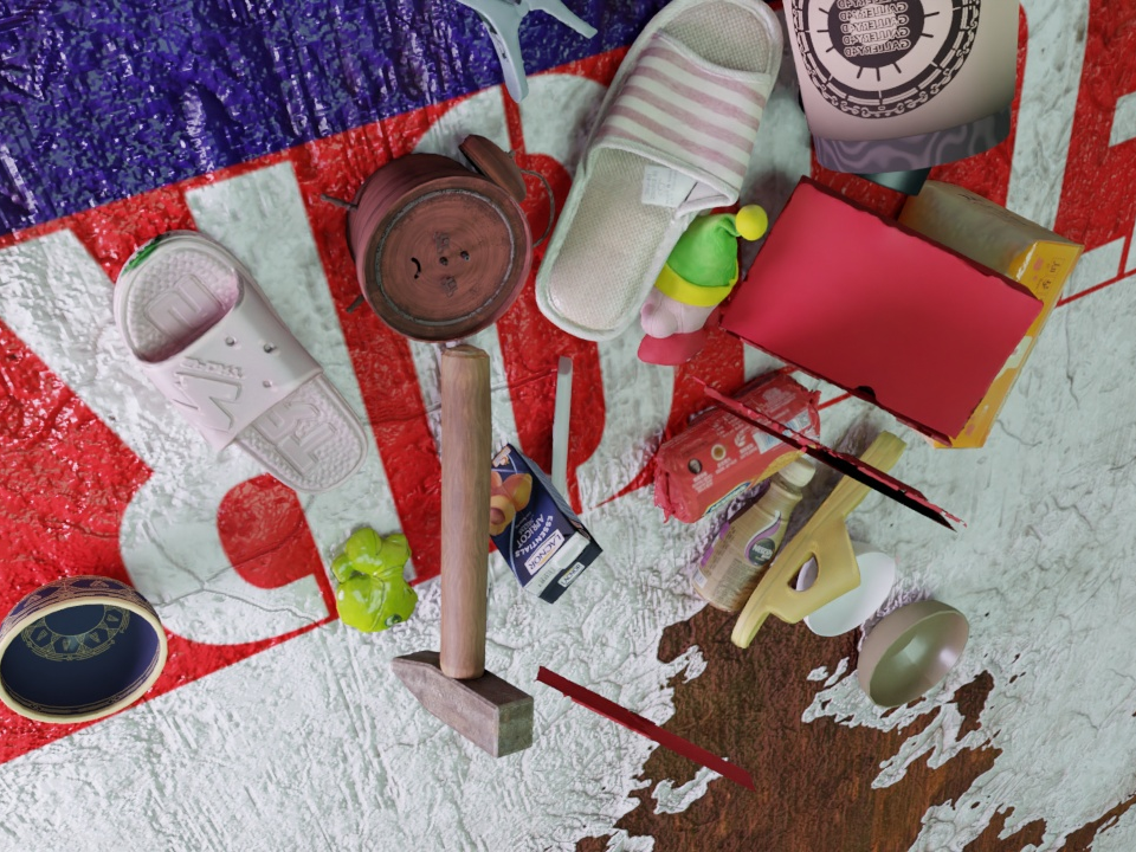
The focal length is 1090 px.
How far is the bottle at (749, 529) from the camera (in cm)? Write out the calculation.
Edges: (802, 458), (709, 603)
Physical span ≈ 16.9 cm
Span in the image = √((802 - 709)² + (603 - 458)²) = 172 px
Distance from the camera = focal length × physical span / span in the image = 1090 × 16.9 / 172 = 107.1 cm
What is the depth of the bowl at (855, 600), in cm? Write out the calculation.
Edges: (796, 583), (895, 583)
Physical span ≈ 10.7 cm
Span in the image = 895 - 796 = 99 px
Distance from the camera = focal length × physical span / span in the image = 1090 × 10.7 / 99 = 117.8 cm
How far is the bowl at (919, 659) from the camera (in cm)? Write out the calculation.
Edges: (864, 692), (961, 612)
Physical span ≈ 15.2 cm
Span in the image = √((961 - 864)² + (692 - 612)²) = 126 px
Distance from the camera = focal length × physical span / span in the image = 1090 × 15.2 / 126 = 131.5 cm
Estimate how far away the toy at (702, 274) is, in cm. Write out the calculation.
Edges: (748, 204), (659, 365)
Physical span ≈ 14.0 cm
Span in the image = √((748 - 659)² + (365 - 204)²) = 184 px
Distance from the camera = focal length × physical span / span in the image = 1090 × 14.0 / 184 = 82.9 cm
